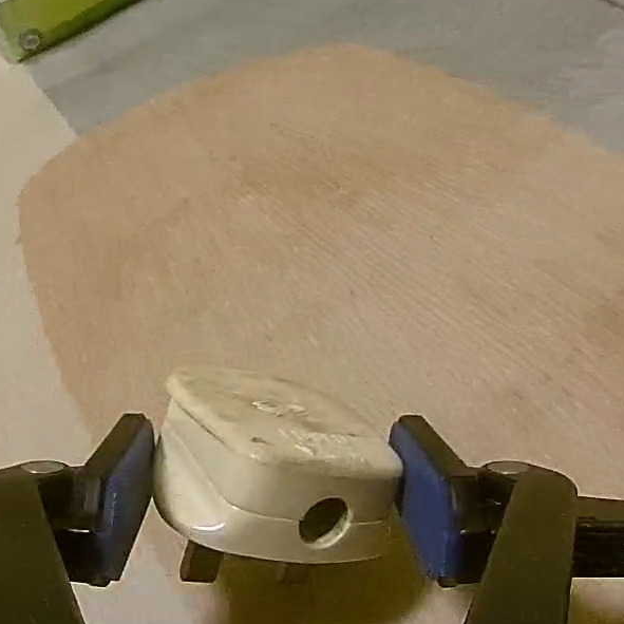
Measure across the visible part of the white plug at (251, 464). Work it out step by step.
Actual size ≈ 4.0 cm
Endpoints: (158, 451), (396, 486)
Size in pixels = √((396 − 158)² + (486 − 451)²) = 241 px
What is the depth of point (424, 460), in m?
0.11
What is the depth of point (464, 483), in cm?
10.2
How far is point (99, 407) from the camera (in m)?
0.23
